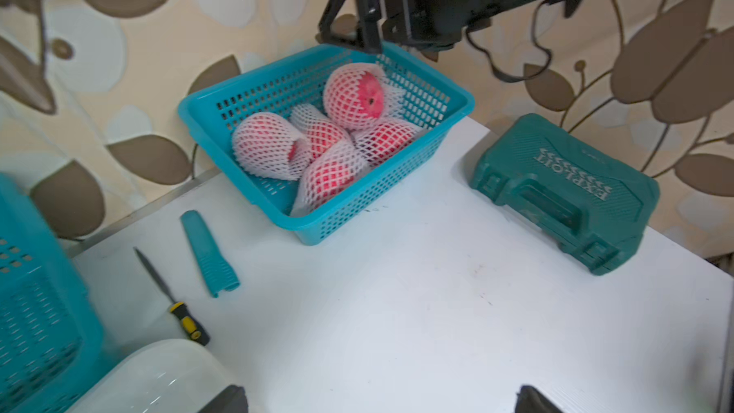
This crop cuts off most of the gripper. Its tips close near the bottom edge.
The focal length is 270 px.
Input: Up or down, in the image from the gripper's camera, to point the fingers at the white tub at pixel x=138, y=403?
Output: down
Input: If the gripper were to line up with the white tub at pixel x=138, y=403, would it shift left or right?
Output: left
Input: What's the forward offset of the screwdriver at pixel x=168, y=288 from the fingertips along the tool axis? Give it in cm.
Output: 21.3
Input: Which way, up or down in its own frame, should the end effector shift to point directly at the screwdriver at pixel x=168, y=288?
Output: down
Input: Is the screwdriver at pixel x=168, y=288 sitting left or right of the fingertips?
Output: left
